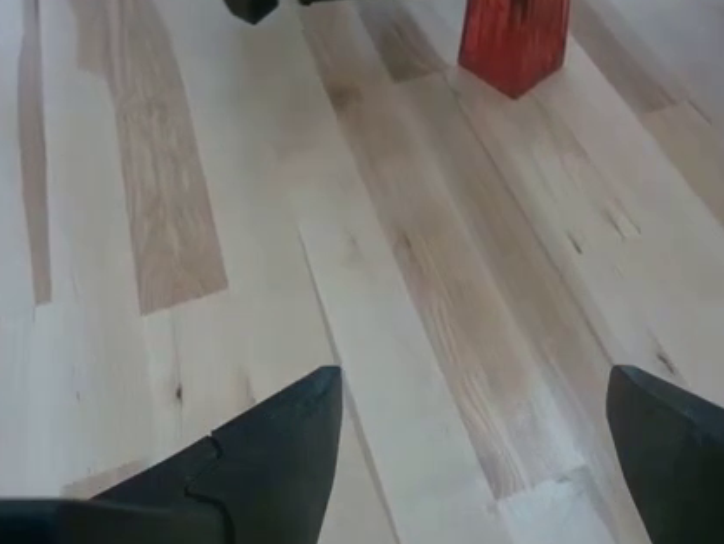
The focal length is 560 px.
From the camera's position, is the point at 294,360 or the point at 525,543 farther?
the point at 294,360

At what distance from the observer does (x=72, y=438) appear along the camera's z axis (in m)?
0.269

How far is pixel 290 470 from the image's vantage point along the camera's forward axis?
0.255ft

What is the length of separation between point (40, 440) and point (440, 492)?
184 millimetres

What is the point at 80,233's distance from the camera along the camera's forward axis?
334mm

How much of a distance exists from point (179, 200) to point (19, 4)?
25.1cm

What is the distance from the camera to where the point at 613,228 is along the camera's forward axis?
0.971 feet

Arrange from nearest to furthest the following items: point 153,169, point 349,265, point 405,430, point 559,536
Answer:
point 559,536 < point 405,430 < point 349,265 < point 153,169

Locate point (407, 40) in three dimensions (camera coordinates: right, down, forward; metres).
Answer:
(0.032, -0.160, 0.394)

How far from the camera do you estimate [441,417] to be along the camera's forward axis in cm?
25.4

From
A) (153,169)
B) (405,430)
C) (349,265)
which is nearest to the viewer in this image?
(405,430)

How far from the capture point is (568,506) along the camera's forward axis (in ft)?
0.744

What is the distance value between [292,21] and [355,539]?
1.142 feet

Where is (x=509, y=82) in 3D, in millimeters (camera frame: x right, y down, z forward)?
(93, -119, 350)

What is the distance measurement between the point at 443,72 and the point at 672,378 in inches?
9.40

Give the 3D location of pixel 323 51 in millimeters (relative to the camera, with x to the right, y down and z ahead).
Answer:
(-25, -152, 397)

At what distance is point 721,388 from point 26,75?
46.8 centimetres

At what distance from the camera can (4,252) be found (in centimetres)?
33.2

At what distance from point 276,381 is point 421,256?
0.098m

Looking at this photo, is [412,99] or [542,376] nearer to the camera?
[542,376]

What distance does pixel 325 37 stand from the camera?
1.327 ft

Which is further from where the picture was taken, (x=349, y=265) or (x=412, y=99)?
(x=412, y=99)

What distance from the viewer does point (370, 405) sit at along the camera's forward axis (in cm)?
26.1
